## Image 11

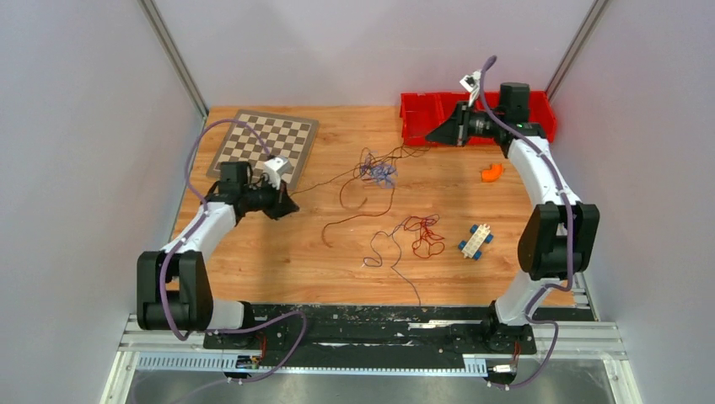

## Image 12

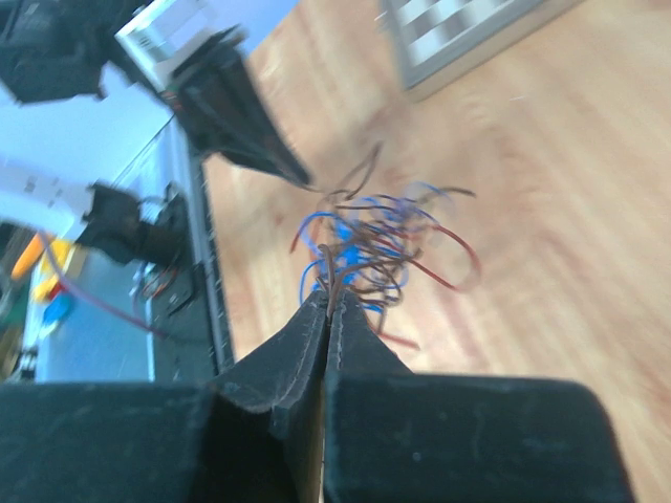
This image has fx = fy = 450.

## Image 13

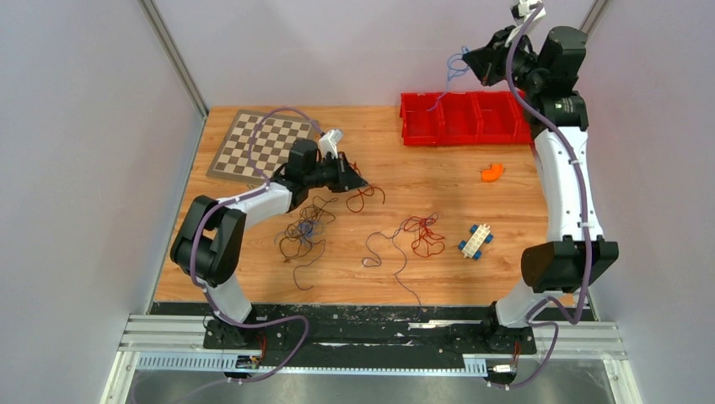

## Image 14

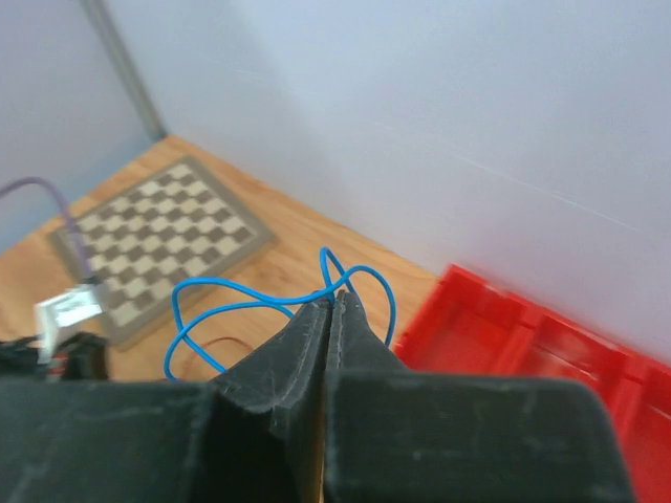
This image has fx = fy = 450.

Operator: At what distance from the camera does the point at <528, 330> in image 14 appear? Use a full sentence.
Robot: Looking through the camera, the point at <528, 330> in image 14 is about 0.532 meters away.
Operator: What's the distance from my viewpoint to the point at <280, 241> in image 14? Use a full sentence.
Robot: From the lens, the point at <280, 241> in image 14 is about 0.755 meters away.
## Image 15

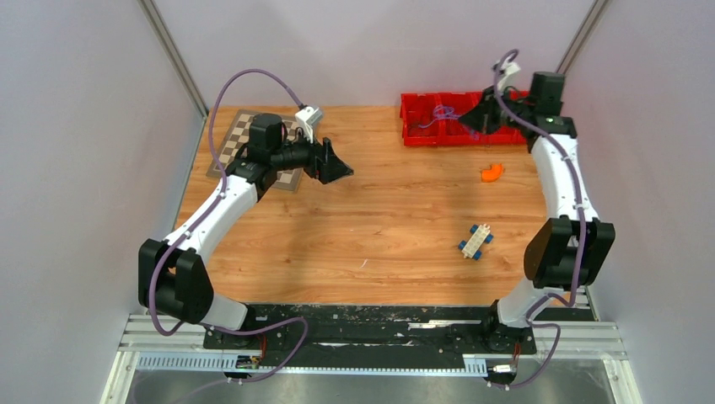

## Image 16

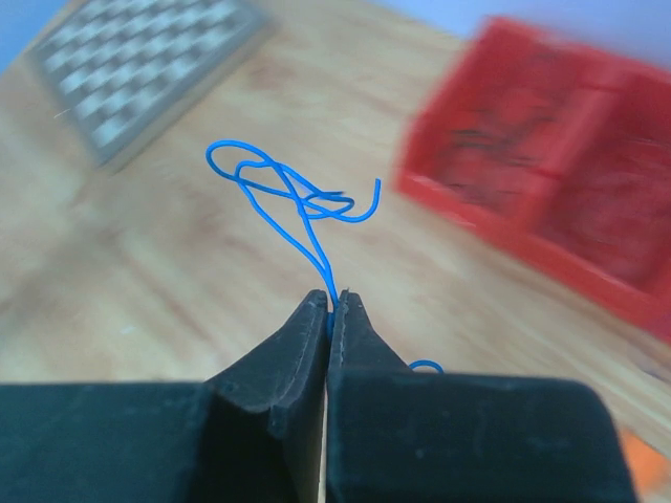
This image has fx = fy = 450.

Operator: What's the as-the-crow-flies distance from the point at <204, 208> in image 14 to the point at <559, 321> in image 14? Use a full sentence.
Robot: The distance of the point at <204, 208> in image 14 from the point at <559, 321> in image 14 is about 0.579 meters.
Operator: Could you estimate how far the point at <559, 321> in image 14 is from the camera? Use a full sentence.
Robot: The camera is separated from the point at <559, 321> in image 14 by 0.531 meters.
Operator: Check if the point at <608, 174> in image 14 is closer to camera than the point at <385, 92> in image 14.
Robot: yes
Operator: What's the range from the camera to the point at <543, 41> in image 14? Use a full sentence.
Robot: The point at <543, 41> in image 14 is at a depth of 0.354 meters.
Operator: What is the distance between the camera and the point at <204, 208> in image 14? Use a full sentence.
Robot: The point at <204, 208> in image 14 has a depth from the camera of 0.787 meters.
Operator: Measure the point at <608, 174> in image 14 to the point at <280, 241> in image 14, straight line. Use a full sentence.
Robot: The estimated distance from the point at <280, 241> in image 14 to the point at <608, 174> in image 14 is 0.496 meters.
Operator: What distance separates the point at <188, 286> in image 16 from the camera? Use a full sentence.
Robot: The point at <188, 286> in image 16 is at a depth of 0.505 meters.
